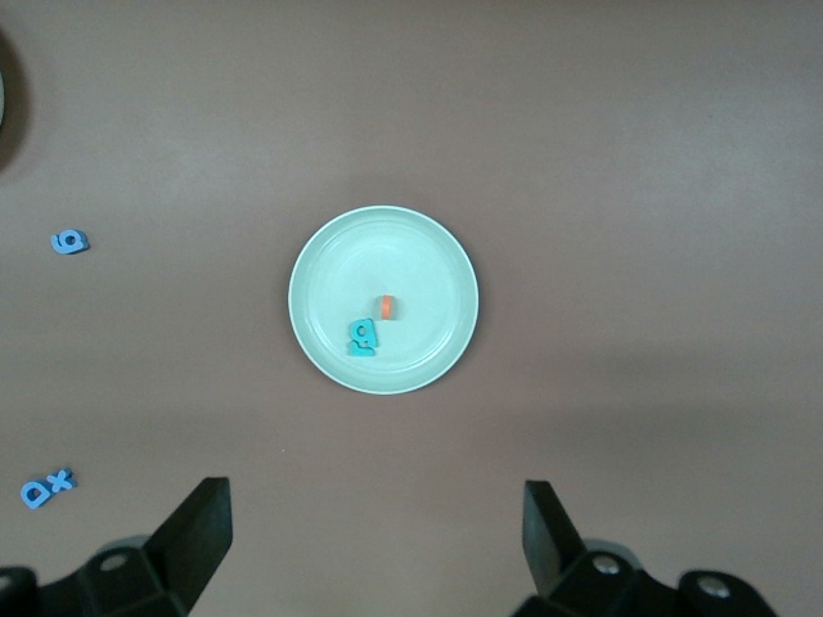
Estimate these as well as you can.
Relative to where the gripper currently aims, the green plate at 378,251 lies 2.4 centimeters left and 8.0 centimeters up.
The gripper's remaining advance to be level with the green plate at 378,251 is 37.9 centimeters.
